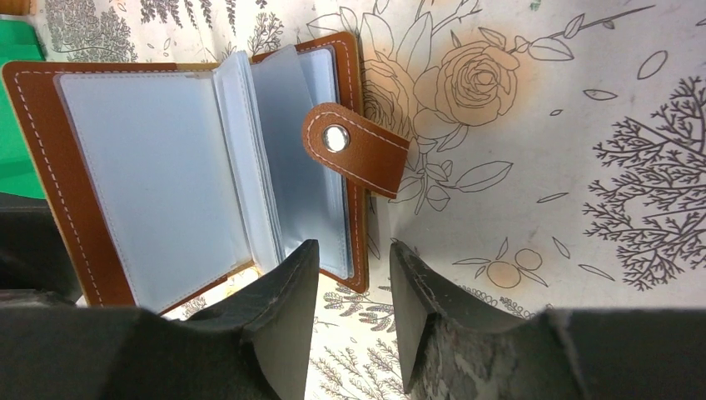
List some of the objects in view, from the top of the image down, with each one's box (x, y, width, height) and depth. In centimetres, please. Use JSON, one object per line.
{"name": "green plastic object", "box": [0, 20, 44, 178], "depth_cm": 28.7}
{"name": "brown leather wallet", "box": [2, 32, 407, 280], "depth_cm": 12.6}
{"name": "black plastic object", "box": [0, 193, 82, 109], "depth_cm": 15.8}

